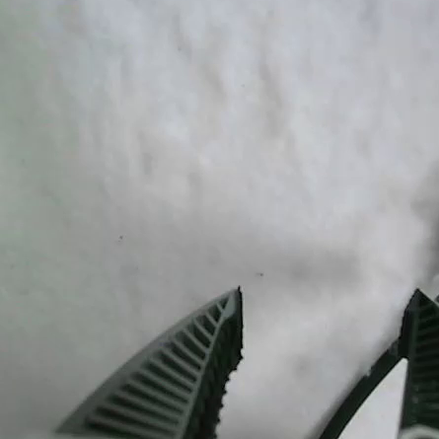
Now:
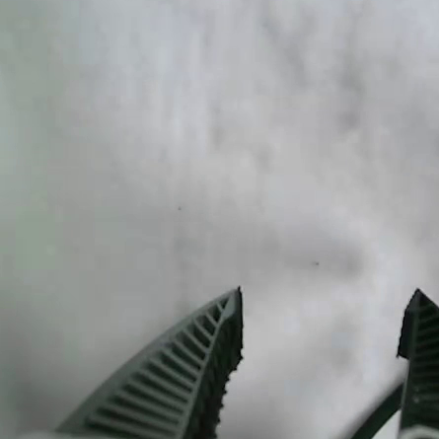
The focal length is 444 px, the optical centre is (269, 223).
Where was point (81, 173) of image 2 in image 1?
[22, 213]
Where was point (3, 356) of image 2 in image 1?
out of view
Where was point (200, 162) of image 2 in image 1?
[136, 188]
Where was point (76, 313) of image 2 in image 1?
[37, 350]
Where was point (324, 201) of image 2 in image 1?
[260, 212]
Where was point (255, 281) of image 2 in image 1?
[205, 298]
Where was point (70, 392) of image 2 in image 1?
[43, 427]
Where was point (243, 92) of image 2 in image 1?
[166, 115]
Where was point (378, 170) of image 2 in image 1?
[307, 175]
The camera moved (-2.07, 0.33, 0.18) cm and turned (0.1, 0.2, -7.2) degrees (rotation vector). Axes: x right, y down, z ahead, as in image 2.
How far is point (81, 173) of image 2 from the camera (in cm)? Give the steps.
In image 1: (22, 213)
Lens distortion: small
Without the rotation = (22, 213) rotated by (-0.1, -0.2, 7.2) degrees = (23, 183)
Disparity in x = 23 − 81 = -58 px
Pixels from centre = 23 − 269 = -246 px
Depth = (focal length × move right − pixels from centre × move ahead) ÷ disparity = (444 × (-2.07) − (-246) × 0.18) ÷ (-58) = (-919.08 − (-44.28)) ÷ (-58) = -874.8 ÷ (-58) = 15.1 cm
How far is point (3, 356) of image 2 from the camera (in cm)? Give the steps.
In image 1: out of view, so can't triangulate
Estimated depth ≈ 16.7 cm
